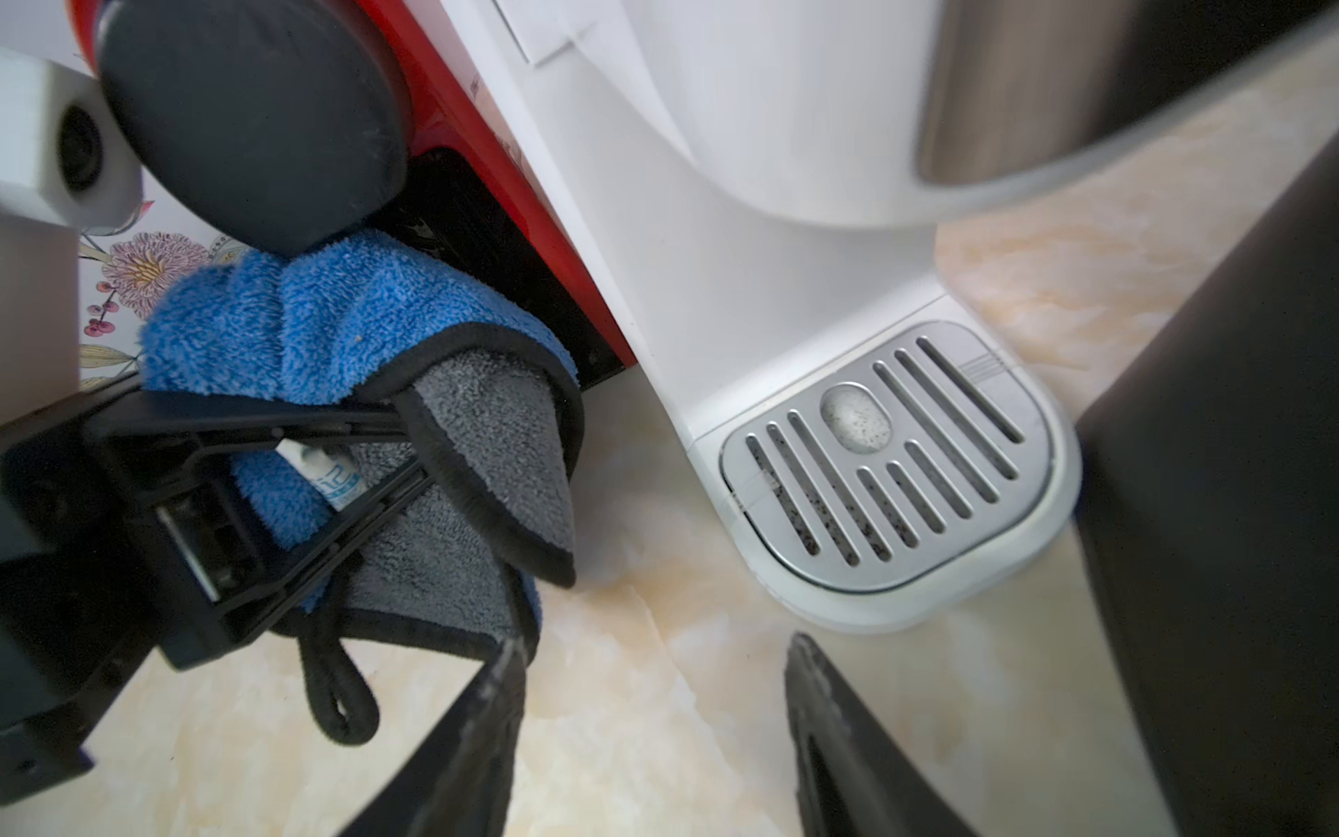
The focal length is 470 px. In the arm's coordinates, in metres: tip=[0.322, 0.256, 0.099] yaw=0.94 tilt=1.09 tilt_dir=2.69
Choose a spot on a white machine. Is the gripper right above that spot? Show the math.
White machine: at (830, 341)
Spot straight below the gripper: (739, 699)
Gap right in the image ≈ 0.053 m
Gap up in the image ≈ 0.112 m
Image right, in the arm's axes = (cos(yaw), sin(yaw)) = (cos(0.94), sin(0.94)) = (0.590, 0.808)
Image up, in the arm's axes = (-sin(yaw), cos(yaw)) = (-0.808, 0.590)
Move = gap right * image right + gap up * image up = 0.053 * (0.590, 0.808) + 0.112 * (-0.808, 0.590) = (-0.059, 0.109) m
Goal = tip + move = (0.322, 0.256) + (-0.059, 0.109) = (0.263, 0.365) m
Distance to move = sqrt((-0.059)^2 + 0.109^2) = 0.124 m
Lined up (within 0.02 m)? 0.124 >= 0.02, so no
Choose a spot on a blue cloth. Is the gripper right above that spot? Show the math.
Blue cloth: at (267, 326)
Spot straight below the gripper: (739, 699)
Gap right in the image ≈ -0.091 m
Gap up in the image ≈ 0.071 m
Image right, in the arm's axes = (cos(yaw), sin(yaw)) = (cos(0.94), sin(0.94)) = (0.590, 0.808)
Image up, in the arm's axes = (-sin(yaw), cos(yaw)) = (-0.808, 0.590)
Move = gap right * image right + gap up * image up = -0.091 * (0.590, 0.808) + 0.071 * (-0.808, 0.590) = (-0.111, -0.032) m
Goal = tip + move = (0.322, 0.256) + (-0.111, -0.032) = (0.211, 0.224) m
Distance to move = sqrt((-0.111)^2 + (-0.032)^2) = 0.116 m
Lined up (within 0.02 m)? 0.116 >= 0.02, so no
